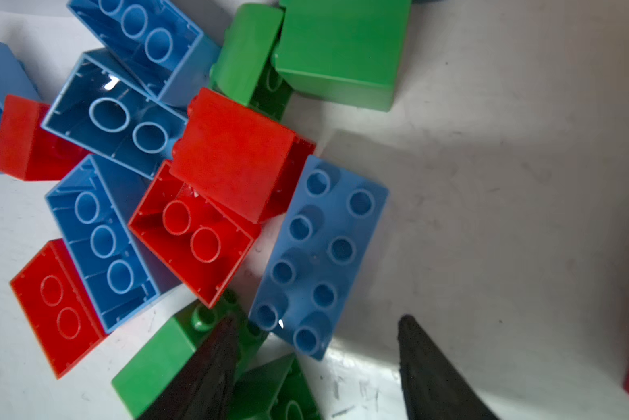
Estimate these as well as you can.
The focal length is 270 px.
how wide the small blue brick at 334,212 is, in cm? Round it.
Roughly 3 centimetres
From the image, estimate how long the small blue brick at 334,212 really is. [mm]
Roughly 61 millimetres
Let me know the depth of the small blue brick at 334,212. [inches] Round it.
Roughly 4 inches
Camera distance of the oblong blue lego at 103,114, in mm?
Roughly 109 millimetres
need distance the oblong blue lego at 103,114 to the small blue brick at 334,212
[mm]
Roughly 99 millimetres
